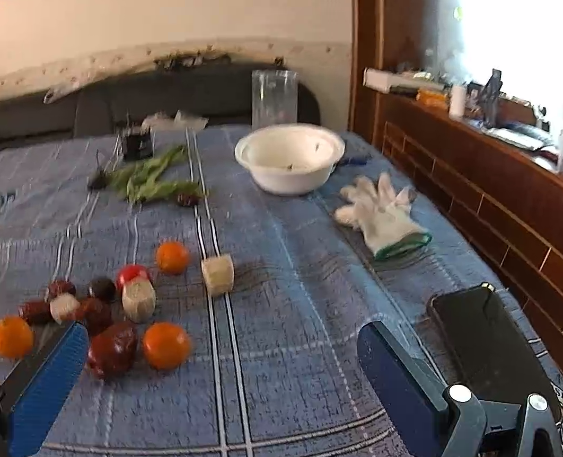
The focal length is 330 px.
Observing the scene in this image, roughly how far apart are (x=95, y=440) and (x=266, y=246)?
0.755ft

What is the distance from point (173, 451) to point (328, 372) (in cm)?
11.6

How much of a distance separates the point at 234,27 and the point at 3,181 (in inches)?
51.05

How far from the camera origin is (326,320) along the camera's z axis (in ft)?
0.833

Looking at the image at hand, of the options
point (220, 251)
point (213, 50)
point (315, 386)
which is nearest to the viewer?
point (315, 386)

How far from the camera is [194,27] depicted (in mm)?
1308

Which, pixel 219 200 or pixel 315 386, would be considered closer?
pixel 315 386

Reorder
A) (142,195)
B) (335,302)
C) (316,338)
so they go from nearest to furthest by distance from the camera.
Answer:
1. (316,338)
2. (335,302)
3. (142,195)

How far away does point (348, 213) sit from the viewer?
36.5cm

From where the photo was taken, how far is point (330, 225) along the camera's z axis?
1.195 ft

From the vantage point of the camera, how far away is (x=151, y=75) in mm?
1235

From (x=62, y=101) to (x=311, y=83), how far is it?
3.939 ft

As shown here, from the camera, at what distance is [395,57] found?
1.041 metres

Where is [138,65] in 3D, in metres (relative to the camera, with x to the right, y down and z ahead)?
(-0.652, -0.792, 1.308)

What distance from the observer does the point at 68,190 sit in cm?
42.3

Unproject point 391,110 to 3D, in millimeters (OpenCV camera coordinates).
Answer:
(384, -390, 1010)

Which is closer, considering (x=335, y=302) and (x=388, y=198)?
(x=335, y=302)

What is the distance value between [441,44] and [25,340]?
1.382 meters

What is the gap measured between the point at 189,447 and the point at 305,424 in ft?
0.233

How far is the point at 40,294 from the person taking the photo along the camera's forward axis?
239 millimetres

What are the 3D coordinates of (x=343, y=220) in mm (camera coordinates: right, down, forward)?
(71, -9, 368)

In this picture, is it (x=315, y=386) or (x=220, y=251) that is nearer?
(x=315, y=386)

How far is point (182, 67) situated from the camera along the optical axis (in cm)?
128.1
